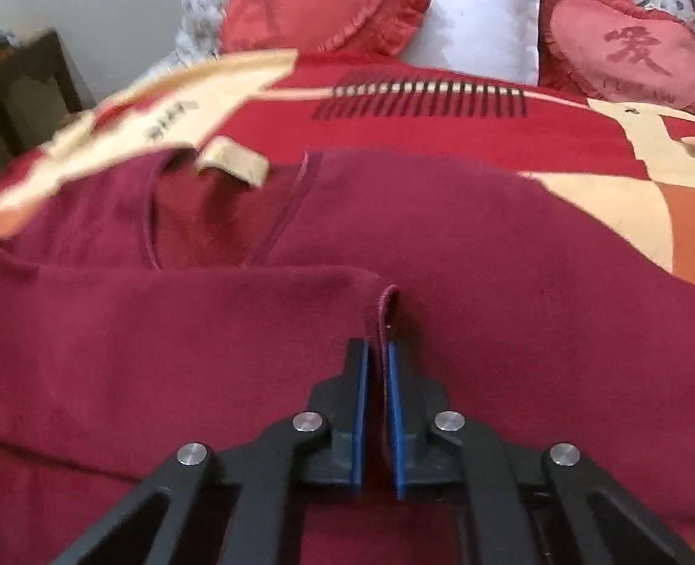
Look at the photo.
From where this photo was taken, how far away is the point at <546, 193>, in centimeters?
approximately 14 cm
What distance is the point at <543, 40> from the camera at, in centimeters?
approximately 49 cm
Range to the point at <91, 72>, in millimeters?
approximately 1152 mm
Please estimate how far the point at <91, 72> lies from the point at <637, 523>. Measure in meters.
approximately 1.87 m
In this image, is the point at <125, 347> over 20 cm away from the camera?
no
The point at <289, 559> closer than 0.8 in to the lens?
no
